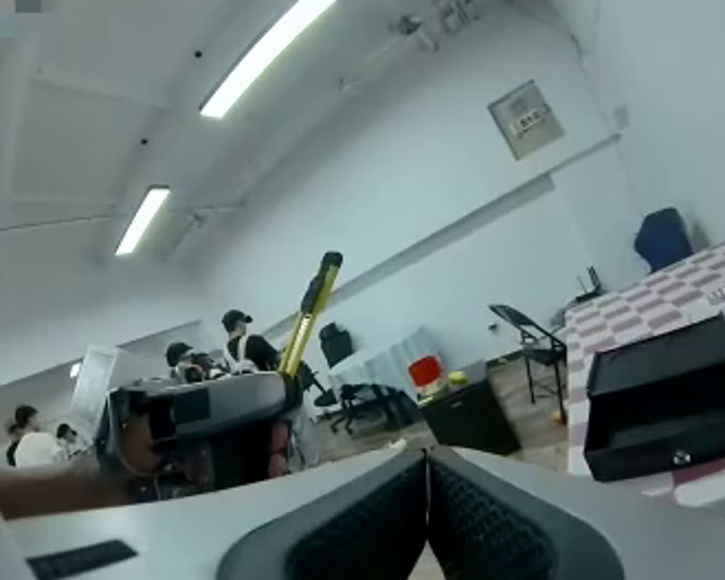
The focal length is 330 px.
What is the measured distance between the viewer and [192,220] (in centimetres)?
393.0

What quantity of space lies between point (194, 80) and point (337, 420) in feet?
11.934

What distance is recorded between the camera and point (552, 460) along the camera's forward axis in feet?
4.630

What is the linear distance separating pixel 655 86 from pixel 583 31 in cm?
90.3

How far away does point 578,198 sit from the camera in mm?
2261

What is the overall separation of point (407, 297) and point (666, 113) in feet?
8.827

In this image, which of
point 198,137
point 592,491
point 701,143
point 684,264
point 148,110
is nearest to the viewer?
point 592,491

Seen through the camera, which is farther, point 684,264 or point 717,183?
point 717,183

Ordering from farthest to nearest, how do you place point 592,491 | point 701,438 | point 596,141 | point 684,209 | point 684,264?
point 596,141
point 684,209
point 684,264
point 701,438
point 592,491

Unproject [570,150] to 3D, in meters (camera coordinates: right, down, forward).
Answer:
(1.635, -1.149, 2.210)

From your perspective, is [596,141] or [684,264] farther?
[596,141]

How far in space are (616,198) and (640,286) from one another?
1.782 meters

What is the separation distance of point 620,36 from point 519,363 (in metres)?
2.701

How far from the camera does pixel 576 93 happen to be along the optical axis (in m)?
2.065

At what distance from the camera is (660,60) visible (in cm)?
100.4

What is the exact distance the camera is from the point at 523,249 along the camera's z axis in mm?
2648

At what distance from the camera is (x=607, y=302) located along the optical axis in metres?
0.929

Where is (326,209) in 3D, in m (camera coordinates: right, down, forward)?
(-0.405, -0.865, 3.585)

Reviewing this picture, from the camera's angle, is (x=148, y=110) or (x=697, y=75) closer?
(x=697, y=75)

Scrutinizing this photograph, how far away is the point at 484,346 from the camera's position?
304.7 centimetres

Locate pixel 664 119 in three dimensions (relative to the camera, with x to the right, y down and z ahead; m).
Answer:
(1.691, -1.009, 1.285)

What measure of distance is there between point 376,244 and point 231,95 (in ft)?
6.152

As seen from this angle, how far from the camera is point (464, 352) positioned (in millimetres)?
3179
